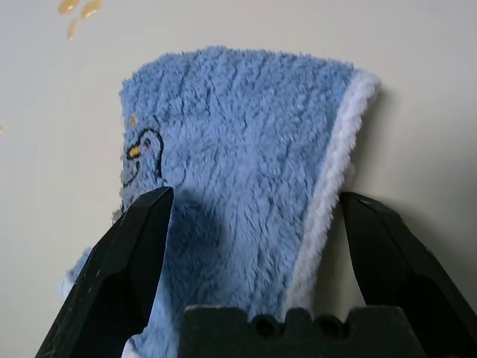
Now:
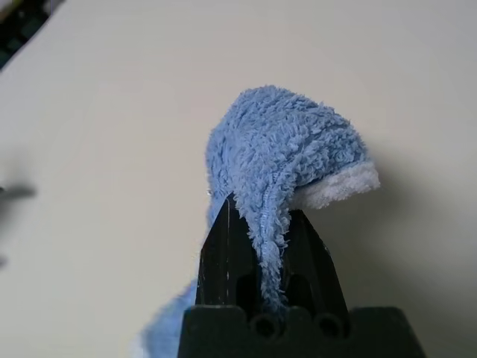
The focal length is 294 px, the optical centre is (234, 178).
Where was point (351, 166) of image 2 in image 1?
moved
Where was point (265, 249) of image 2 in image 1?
moved
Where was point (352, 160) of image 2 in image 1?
moved
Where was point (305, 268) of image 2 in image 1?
on the gripper
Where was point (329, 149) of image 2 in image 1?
moved
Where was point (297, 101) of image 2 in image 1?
moved
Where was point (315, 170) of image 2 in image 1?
moved
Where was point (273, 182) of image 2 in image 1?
moved
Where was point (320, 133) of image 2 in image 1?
moved
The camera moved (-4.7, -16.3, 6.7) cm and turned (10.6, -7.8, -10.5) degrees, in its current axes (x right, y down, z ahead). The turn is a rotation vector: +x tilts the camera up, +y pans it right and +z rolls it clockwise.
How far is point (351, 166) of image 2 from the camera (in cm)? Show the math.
Match in image 1: it moved, so can't triangulate
Depth ≈ 9.7 cm
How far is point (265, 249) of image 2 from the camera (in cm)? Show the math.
Match in image 1: it moved, so can't triangulate
Depth ≈ 8.5 cm
